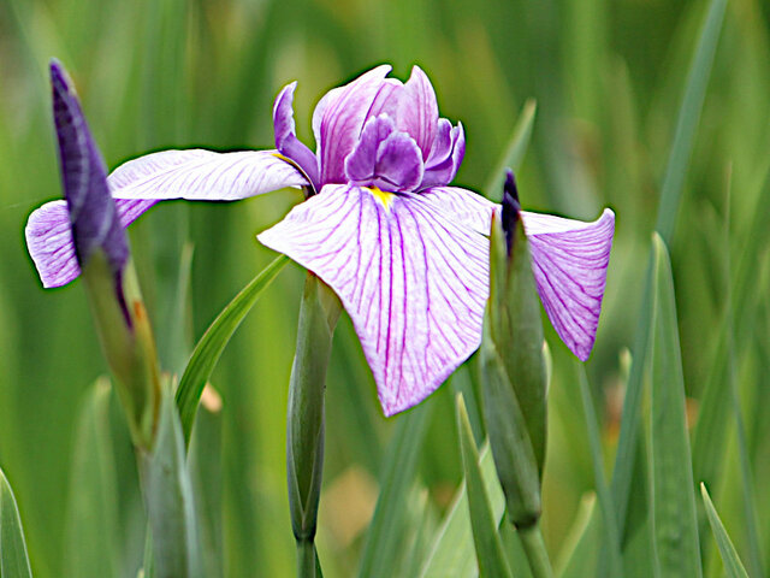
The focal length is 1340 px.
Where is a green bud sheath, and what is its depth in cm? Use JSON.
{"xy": [515, 375], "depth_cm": 30.6}
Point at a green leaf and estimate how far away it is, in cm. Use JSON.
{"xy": [219, 342], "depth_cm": 34.9}
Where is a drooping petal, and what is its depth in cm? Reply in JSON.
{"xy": [394, 282], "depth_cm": 30.3}
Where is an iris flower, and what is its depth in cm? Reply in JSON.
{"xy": [373, 229], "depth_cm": 31.9}
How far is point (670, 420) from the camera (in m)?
0.389
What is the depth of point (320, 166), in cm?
35.5
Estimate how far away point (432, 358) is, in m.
0.290
